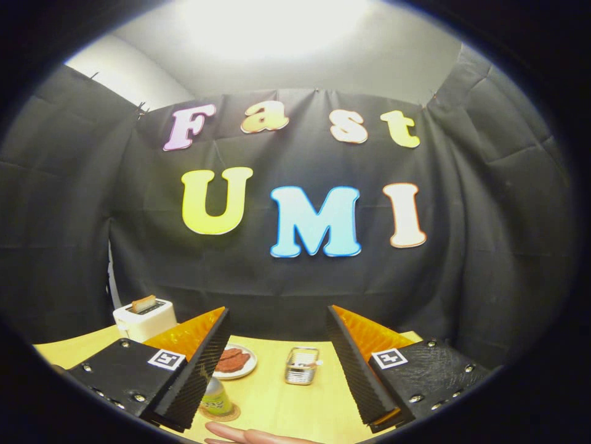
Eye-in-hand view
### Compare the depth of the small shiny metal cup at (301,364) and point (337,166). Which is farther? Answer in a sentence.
Of the two, the small shiny metal cup at (301,364) and point (337,166), the farther is point (337,166).

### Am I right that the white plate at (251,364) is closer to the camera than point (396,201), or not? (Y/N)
Y.

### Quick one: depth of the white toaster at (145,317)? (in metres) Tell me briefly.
The depth of the white toaster at (145,317) is 0.38 m.

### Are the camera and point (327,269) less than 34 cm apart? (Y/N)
N.

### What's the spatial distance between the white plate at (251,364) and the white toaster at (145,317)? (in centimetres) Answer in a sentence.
The white toaster at (145,317) lies at a distance from the white plate at (251,364) of about 33 cm.

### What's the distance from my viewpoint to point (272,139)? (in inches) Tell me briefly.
Measured from the camera, point (272,139) is 33 in away.

